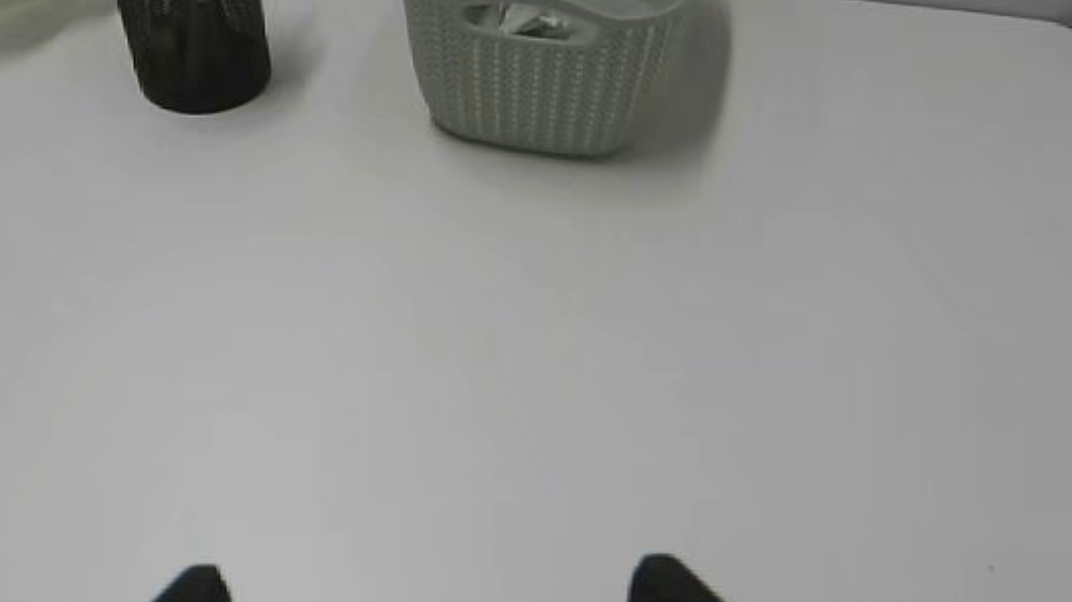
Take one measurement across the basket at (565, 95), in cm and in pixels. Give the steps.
True size ~ 13.0 cm
Edge pixels: (415, 69), (670, 69)
Size in pixels = 670 - 415 = 255 px
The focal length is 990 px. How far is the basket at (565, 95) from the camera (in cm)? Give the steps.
Depth = focal length * true size / size in pixels = 990 * 13.0 / 255 = 50.5 cm
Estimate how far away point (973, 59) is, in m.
0.59
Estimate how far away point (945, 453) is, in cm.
40.7
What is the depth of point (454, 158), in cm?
53.3
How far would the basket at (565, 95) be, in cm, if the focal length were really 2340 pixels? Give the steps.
Depth = focal length * true size / size in pixels = 2340 * 13.0 / 255 = 119.3 cm
